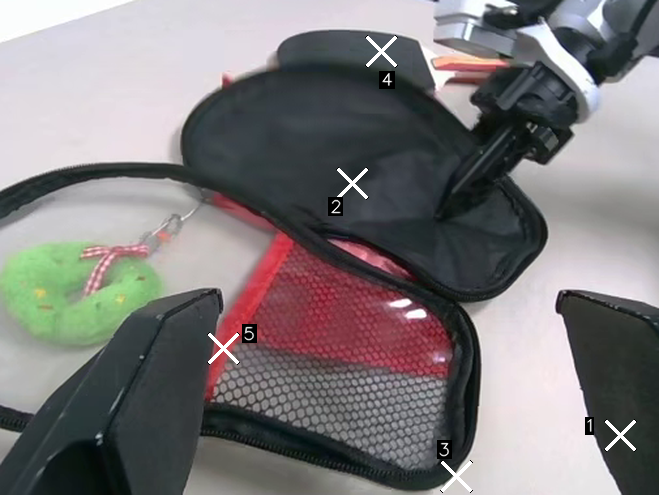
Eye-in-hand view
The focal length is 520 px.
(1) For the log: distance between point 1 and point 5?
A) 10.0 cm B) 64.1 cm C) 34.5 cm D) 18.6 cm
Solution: D
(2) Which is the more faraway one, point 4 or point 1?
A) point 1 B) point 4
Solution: B
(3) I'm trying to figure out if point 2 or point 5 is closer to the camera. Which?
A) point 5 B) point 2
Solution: A
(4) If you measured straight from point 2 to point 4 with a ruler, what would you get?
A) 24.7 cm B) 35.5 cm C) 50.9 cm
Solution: A
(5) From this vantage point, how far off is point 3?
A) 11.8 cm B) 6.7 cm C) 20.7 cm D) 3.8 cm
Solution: C
